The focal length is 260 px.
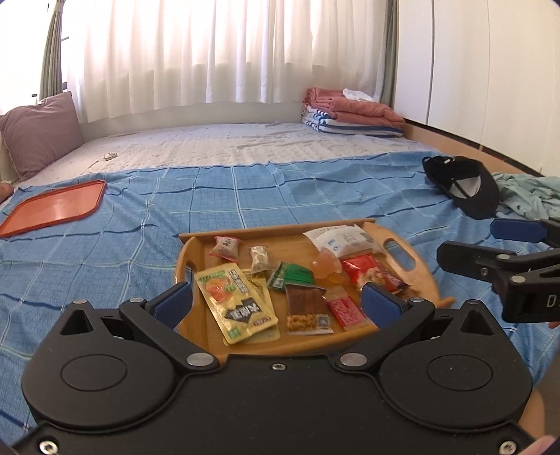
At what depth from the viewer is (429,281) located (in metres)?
0.33

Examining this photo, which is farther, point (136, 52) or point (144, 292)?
point (136, 52)

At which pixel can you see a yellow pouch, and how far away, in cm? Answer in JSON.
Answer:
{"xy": [234, 300], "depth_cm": 31.0}

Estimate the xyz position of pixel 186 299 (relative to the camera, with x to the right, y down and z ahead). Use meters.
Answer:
(-0.049, 0.041, 0.126)

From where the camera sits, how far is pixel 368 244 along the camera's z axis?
41.5cm

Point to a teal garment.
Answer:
(532, 195)

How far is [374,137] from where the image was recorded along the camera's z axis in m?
1.39

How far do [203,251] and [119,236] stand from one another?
18.7 cm

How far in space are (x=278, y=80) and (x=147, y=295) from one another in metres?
1.53

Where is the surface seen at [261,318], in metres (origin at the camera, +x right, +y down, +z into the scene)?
(-0.021, 0.114, 0.289)

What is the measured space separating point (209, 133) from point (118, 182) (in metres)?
0.73

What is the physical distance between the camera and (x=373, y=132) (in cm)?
138.3

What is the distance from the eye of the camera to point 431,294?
0.32 meters

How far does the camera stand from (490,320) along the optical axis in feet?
0.21

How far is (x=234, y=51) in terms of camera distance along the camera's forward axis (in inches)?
52.77

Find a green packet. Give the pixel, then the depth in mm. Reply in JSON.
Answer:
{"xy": [292, 275], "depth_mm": 348}

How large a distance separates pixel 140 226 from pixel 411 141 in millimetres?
1477

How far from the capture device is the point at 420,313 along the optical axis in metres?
0.08

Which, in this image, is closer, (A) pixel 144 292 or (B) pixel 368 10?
(A) pixel 144 292

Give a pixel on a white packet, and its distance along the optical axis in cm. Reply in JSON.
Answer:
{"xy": [341, 240], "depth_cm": 41.0}

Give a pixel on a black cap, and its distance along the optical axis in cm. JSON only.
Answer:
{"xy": [469, 187], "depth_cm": 68.6}

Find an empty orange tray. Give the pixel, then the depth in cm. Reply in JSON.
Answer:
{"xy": [56, 207], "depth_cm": 52.9}
